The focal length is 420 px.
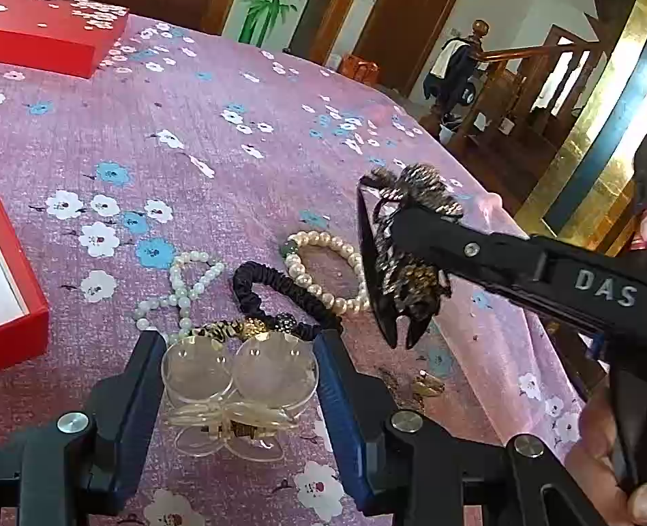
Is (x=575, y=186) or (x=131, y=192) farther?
(x=575, y=186)

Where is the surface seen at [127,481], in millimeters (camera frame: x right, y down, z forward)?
(-36, 44, 67)

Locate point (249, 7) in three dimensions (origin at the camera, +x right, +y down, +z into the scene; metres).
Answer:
(-0.156, -0.615, 0.867)

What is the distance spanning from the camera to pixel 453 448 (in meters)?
0.075

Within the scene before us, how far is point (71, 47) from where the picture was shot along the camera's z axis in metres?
0.310

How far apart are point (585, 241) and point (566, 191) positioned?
9.87 inches

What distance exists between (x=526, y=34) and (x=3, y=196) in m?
5.812

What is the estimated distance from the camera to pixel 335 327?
23.8 centimetres

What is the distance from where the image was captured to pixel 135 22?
0.532 m

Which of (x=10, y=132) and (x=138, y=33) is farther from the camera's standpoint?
(x=138, y=33)

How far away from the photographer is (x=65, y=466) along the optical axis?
57mm

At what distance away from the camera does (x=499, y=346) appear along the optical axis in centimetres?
30.9

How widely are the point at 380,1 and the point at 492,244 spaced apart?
4716 mm

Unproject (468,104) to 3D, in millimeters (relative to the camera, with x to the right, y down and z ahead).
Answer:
(1207, -1217, 3051)

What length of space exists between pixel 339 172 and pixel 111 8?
394 mm

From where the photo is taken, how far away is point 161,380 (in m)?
0.101

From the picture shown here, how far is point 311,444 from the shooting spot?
0.580 ft

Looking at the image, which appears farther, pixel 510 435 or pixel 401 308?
pixel 510 435

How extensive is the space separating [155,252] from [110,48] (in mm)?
350

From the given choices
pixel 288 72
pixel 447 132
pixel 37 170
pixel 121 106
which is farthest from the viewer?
pixel 447 132

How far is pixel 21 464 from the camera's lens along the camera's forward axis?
5.9 centimetres

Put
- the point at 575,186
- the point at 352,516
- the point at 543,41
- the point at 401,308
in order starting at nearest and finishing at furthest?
1. the point at 352,516
2. the point at 401,308
3. the point at 575,186
4. the point at 543,41

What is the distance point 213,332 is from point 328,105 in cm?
47.4
